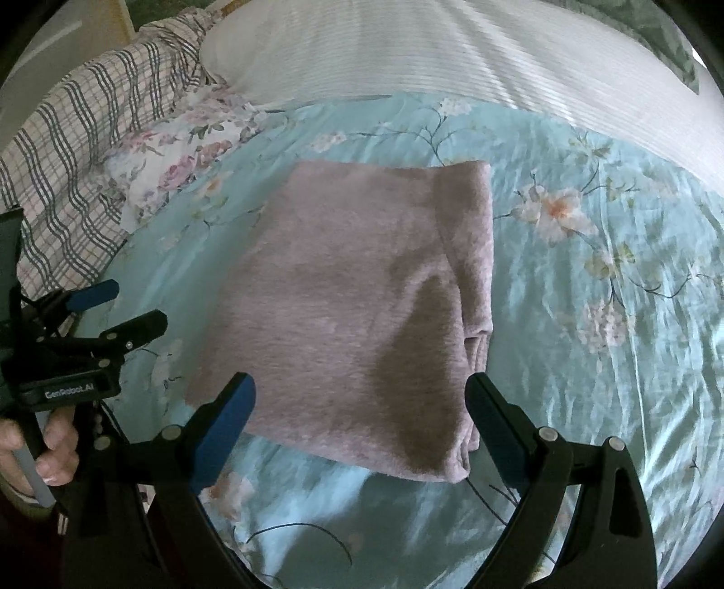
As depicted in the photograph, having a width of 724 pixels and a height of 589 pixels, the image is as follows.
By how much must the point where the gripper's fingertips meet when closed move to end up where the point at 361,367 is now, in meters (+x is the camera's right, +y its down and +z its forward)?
(0.000, 0.006, 0.046)

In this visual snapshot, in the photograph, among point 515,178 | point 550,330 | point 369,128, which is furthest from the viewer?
point 369,128

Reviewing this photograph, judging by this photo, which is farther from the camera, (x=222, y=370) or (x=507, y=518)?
(x=222, y=370)

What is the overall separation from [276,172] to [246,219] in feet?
0.376

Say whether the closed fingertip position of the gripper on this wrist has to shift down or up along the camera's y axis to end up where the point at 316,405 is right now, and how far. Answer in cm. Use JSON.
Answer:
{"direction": "down", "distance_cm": 2.9}

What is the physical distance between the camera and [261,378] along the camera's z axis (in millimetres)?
181

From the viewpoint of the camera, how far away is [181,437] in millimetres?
64

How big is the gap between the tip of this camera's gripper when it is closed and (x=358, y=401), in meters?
0.042

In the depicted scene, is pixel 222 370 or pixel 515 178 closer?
pixel 222 370

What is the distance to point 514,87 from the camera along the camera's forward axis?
1.093ft

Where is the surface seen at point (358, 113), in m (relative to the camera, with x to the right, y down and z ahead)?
(-0.001, -0.355, 0.451)

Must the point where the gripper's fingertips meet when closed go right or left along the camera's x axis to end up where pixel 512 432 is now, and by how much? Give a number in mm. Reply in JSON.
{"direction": "right", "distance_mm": 45}

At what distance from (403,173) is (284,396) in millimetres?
257

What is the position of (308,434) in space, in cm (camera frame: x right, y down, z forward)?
(-3.1, 8.2, 15.5)

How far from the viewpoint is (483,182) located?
226mm

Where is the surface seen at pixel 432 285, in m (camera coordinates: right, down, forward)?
(0.050, -0.010, 0.186)

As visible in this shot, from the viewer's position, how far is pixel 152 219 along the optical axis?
47.4 cm

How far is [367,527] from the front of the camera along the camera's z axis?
0.447ft

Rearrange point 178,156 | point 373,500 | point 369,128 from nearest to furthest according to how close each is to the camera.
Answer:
1. point 373,500
2. point 369,128
3. point 178,156

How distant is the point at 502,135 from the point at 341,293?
372 millimetres

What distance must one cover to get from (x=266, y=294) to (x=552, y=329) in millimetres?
226

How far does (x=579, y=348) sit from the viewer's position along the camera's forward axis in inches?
6.16

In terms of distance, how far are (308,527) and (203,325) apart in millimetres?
218

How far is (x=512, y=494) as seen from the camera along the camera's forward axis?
116mm

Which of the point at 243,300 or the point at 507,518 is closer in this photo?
the point at 507,518

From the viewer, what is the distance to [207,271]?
317 millimetres

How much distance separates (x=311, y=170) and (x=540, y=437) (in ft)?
1.128
